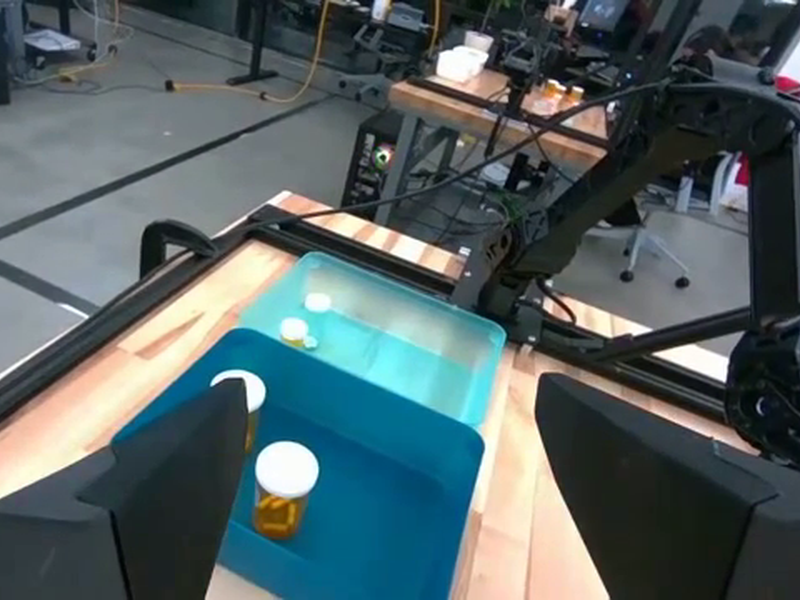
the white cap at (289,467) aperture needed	4.5 cm.
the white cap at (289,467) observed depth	39.9 cm.
